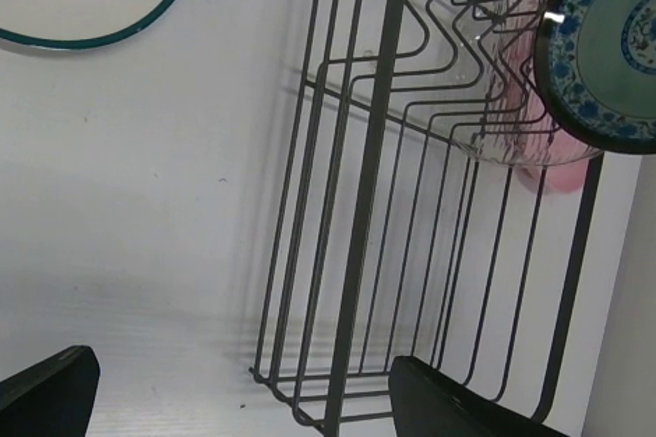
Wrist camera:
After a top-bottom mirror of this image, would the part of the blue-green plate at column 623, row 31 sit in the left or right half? Right.
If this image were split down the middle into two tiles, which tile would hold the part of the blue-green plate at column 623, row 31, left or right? Right.
